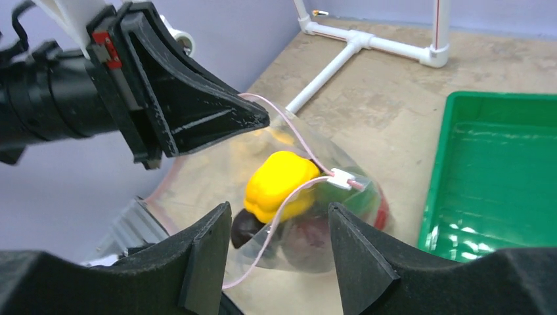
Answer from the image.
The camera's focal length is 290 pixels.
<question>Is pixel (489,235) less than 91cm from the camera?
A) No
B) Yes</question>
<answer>B</answer>
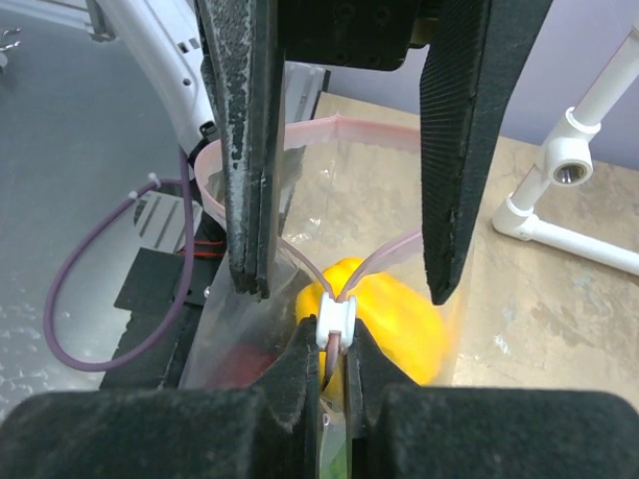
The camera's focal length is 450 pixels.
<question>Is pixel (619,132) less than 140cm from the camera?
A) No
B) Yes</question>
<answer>B</answer>
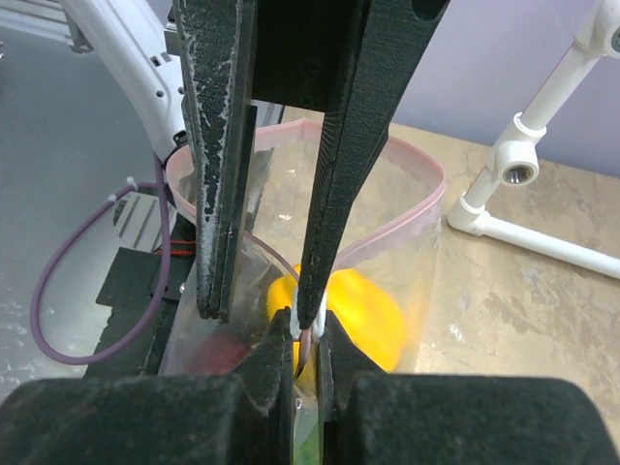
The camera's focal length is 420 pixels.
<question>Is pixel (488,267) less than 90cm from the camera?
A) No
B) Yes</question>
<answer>B</answer>
